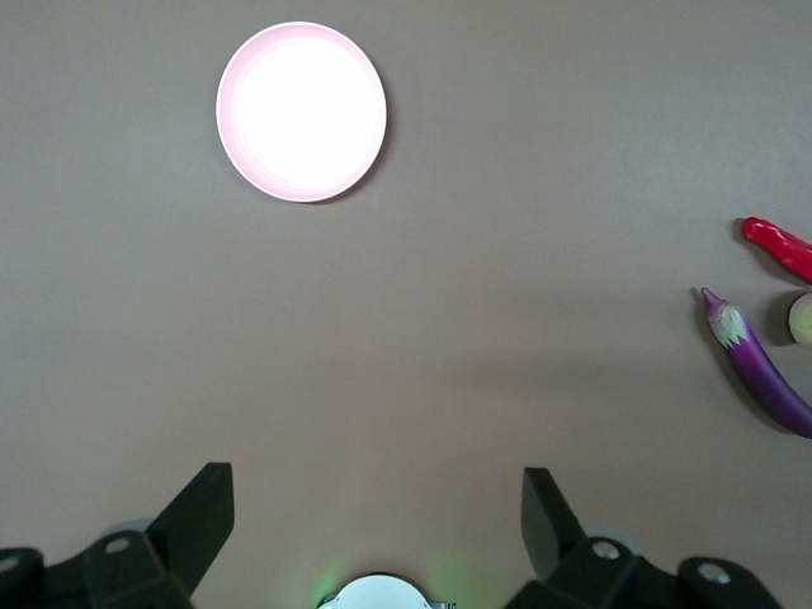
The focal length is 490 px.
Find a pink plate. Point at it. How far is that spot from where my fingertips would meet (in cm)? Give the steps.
Where the fingertips would meet: pixel (379, 495), depth ≈ 16.4 cm
Pink plate: pixel (300, 95), depth ≈ 57.6 cm
Forward = object depth - fingertip depth = 57.6 - 16.4 = 41.2 cm
Right of the fingertips ≈ -11.9 cm
Down from the fingertips ≈ -31.4 cm
Total distance = √(forward² + right² + down²) = √(41.2² + (-11.9)² + (-31.4)²) = 53.2 cm
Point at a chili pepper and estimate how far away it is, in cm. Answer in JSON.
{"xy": [791, 250], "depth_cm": 57.3}
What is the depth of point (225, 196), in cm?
60.8
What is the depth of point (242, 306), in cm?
63.3
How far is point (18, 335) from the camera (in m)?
0.650
